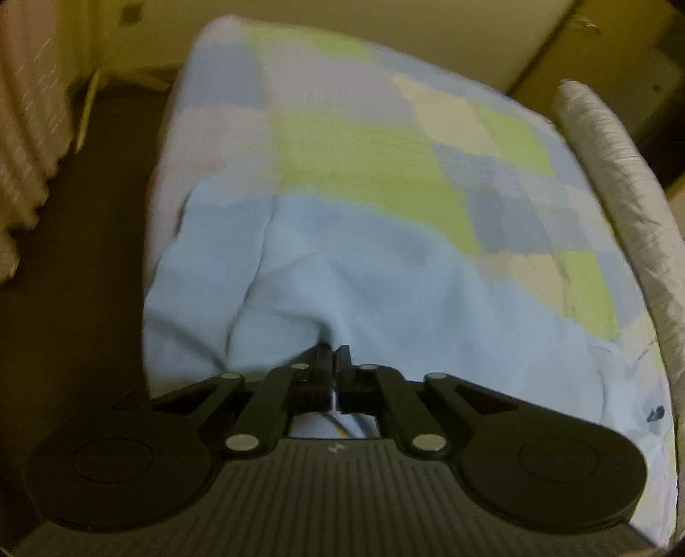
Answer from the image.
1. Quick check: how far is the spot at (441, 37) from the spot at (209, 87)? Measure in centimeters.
148.6 cm
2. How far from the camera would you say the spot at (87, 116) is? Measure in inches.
31.2 in
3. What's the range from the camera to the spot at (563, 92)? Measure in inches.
21.9 in
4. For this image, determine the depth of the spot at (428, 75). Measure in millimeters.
434 mm
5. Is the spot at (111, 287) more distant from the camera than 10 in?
Yes
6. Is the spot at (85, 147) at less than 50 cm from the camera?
No
